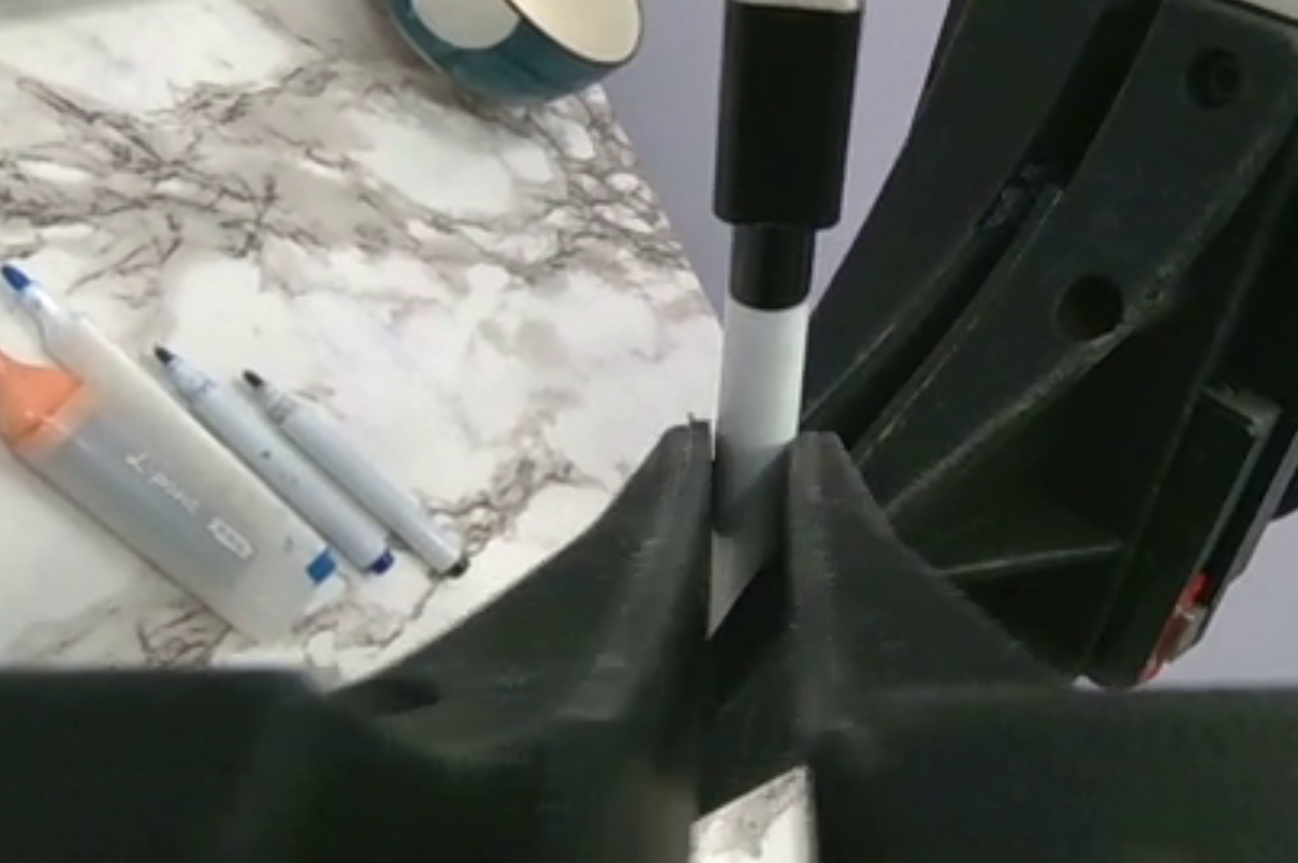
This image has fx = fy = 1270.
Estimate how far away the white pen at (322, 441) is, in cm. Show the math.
True size ≈ 8.6 cm
Opposite edges: (247, 370), (459, 573)
Size in the image = √((459 − 247)² + (573 − 370)²) = 294 px
Depth = focal length × true size / size in the image = 1270 × 8.6 / 294 = 37.1 cm
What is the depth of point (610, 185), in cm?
57.5
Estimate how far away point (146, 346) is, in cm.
33.6
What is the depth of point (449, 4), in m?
0.452
